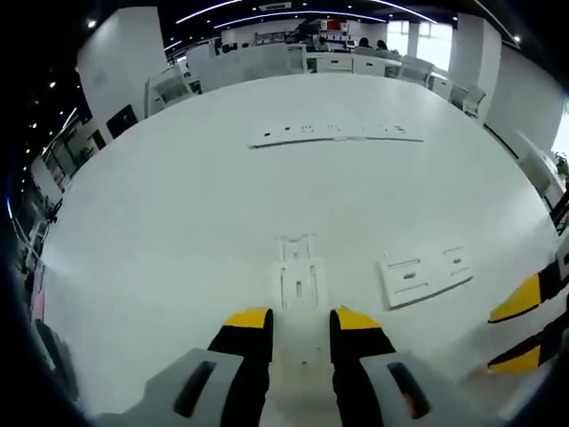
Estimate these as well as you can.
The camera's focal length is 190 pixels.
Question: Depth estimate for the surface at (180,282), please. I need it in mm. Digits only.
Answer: 146

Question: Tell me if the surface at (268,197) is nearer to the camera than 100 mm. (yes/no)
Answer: no

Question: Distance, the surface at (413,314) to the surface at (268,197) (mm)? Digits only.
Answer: 178

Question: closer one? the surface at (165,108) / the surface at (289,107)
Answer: surface at (289,107)

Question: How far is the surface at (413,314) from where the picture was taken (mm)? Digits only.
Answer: 115

